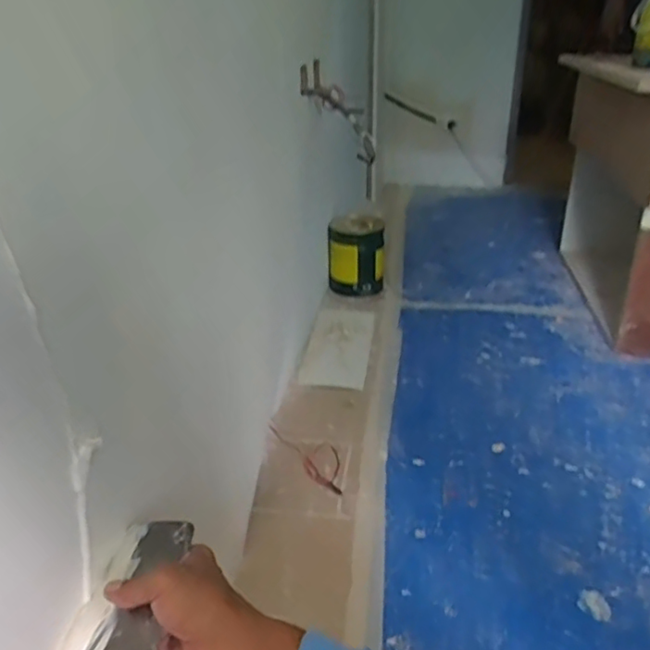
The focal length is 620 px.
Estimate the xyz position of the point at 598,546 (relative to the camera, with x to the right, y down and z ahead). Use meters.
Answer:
(0.428, 0.347, 0.970)

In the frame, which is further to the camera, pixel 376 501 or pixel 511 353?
pixel 511 353

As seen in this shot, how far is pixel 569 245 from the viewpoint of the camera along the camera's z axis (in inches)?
78.81

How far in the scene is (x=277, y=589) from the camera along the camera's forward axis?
0.896m

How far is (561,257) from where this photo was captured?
214.2 cm

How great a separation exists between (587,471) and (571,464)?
0.033 metres

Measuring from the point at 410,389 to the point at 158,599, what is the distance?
1001 mm

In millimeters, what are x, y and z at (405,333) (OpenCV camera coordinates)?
(213, 23, 1645)

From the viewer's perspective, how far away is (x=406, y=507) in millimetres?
1054

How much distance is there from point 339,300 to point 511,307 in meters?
0.516

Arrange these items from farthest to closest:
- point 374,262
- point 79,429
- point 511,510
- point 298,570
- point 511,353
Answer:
point 374,262 > point 511,353 > point 511,510 > point 298,570 > point 79,429

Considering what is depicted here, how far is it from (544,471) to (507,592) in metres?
0.319

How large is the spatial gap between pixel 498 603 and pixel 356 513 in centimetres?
26.6

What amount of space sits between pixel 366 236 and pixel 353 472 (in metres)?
0.840

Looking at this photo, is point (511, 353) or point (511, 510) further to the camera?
point (511, 353)

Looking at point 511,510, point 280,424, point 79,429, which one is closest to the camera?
point 79,429

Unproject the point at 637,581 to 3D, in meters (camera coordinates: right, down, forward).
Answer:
(0.463, 0.381, 0.918)

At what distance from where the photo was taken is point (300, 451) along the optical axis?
1.178 m

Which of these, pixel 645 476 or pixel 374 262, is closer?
pixel 645 476

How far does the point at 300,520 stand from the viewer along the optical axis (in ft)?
3.413

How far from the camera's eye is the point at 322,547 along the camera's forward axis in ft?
3.208

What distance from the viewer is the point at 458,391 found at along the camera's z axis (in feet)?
4.545

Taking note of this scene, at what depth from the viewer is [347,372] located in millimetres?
1464
